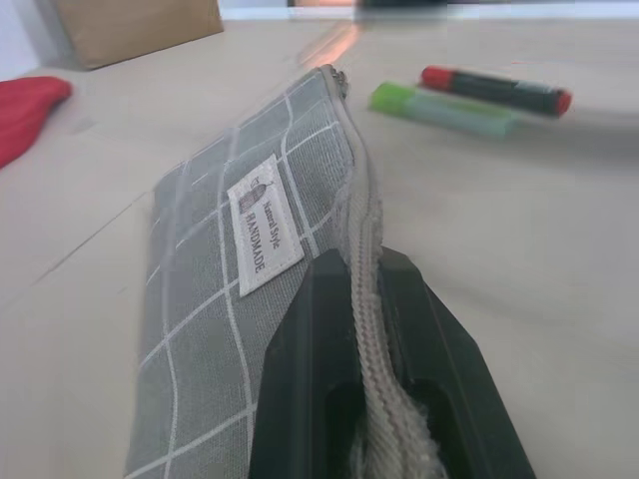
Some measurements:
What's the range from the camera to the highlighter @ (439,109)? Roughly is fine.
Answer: 12 inches
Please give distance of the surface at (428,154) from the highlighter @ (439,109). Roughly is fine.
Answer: 2 inches
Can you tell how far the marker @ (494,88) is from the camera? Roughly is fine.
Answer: 12 inches
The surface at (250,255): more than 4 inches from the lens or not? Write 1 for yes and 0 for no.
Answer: 1
